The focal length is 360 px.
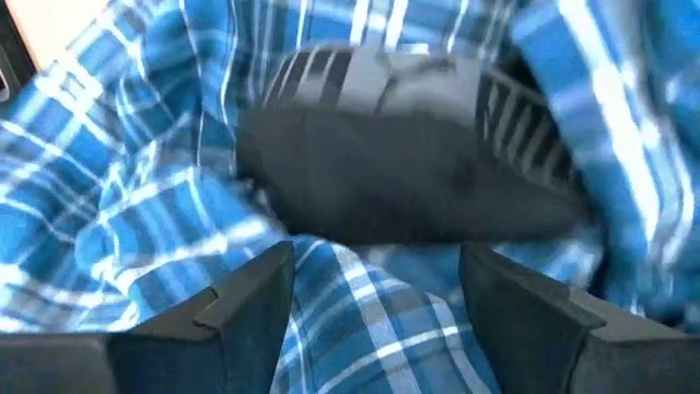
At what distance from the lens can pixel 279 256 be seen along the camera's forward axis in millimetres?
88

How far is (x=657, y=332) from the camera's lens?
2.21 inches

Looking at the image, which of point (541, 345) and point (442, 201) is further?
point (442, 201)

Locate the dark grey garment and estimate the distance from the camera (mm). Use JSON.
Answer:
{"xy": [405, 174], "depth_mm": 118}

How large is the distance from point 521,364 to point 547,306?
1.8cm

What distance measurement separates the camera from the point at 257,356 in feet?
0.234

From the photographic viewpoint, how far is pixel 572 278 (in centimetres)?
11.5

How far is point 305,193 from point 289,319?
0.044 metres

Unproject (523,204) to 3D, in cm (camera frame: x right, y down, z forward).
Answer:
(5.8, 0.2, 11.8)

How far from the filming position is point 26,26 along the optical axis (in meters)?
0.170

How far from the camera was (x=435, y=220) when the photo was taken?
0.122 metres

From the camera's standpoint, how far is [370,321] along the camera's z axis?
95 millimetres

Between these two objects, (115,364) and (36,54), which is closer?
(115,364)

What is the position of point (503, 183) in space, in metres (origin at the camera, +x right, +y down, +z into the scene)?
(0.051, -0.005, 0.117)

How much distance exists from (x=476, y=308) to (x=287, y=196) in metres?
0.072

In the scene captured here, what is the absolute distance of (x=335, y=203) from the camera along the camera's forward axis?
0.123 metres

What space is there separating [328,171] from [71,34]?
15.4cm

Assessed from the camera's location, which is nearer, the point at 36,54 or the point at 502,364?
the point at 502,364
